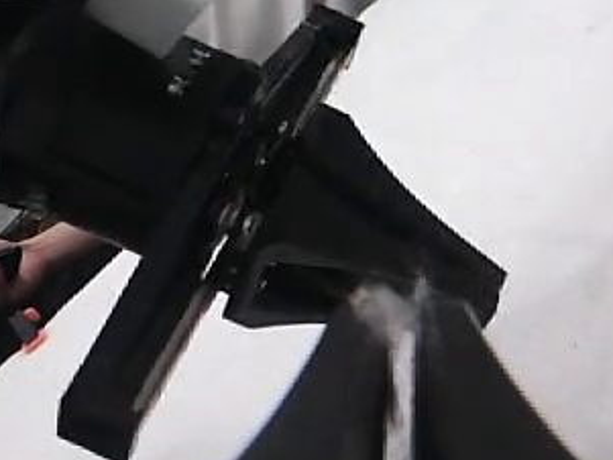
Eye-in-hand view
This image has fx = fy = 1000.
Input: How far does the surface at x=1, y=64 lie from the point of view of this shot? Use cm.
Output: 25.8
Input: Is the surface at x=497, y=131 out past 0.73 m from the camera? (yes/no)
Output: No.
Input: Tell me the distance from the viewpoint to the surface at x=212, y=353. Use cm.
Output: 55.8
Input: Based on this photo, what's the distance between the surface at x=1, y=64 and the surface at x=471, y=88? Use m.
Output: 0.393
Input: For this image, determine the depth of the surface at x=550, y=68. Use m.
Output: 0.558
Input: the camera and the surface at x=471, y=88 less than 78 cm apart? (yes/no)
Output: Yes.
